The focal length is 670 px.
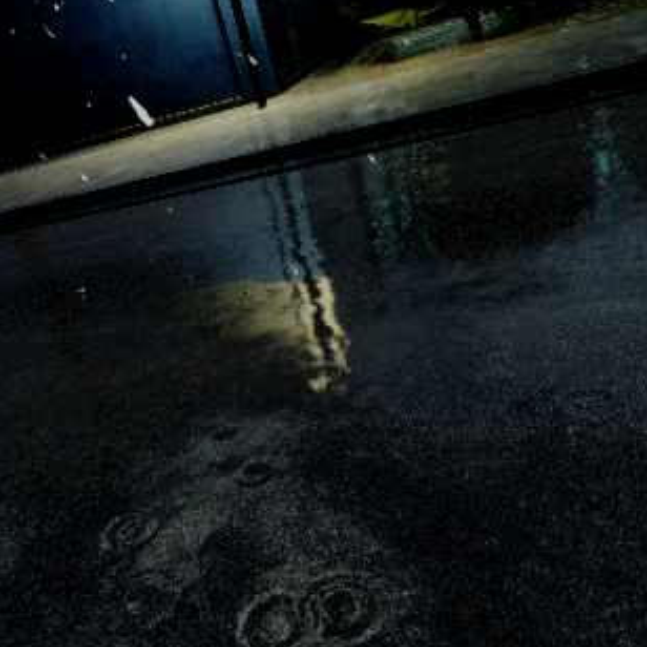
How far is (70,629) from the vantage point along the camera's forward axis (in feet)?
7.91

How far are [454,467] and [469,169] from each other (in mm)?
4664

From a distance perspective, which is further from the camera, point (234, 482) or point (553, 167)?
point (553, 167)

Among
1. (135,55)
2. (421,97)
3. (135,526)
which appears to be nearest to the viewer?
(135,526)

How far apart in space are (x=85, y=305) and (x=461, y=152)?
14.3 ft

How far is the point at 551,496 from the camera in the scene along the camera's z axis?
2.54 metres

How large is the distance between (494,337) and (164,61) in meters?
17.3

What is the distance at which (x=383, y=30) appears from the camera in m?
34.1

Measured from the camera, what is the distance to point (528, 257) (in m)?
4.55

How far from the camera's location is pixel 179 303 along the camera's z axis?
5.34 metres

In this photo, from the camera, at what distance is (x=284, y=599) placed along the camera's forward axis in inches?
92.2

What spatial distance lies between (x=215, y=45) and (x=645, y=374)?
17350 mm

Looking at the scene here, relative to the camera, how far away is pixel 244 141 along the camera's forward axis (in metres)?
10.7

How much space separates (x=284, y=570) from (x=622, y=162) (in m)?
4.81

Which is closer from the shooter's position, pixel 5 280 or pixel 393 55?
pixel 5 280

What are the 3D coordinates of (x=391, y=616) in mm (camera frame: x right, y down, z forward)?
(209, 942, 2195)

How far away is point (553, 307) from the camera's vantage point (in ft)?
12.6

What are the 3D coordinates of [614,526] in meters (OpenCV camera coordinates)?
(0.95, 0.68, 2.36)

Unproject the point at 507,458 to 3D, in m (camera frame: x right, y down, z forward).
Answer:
(0.72, 0.54, 2.78)

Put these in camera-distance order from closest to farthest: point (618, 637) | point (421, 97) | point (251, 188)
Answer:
point (618, 637), point (251, 188), point (421, 97)

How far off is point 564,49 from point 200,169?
5819mm

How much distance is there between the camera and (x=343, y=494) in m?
2.79

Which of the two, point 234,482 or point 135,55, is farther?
point 135,55
